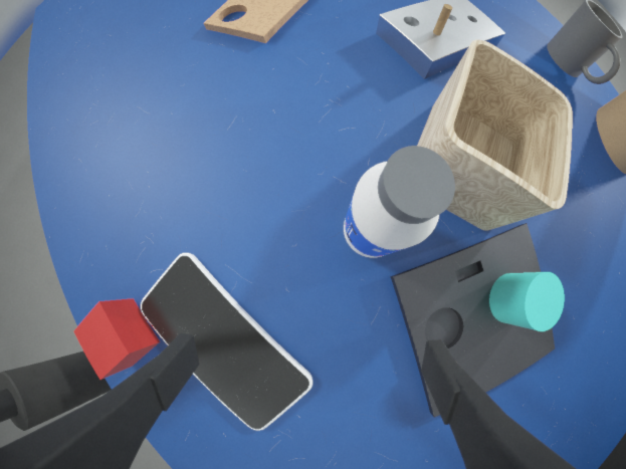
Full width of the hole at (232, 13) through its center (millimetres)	34
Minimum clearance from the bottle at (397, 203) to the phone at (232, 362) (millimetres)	93
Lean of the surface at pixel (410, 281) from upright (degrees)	90
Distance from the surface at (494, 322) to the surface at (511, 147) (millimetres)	165
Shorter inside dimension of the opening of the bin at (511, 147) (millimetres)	84
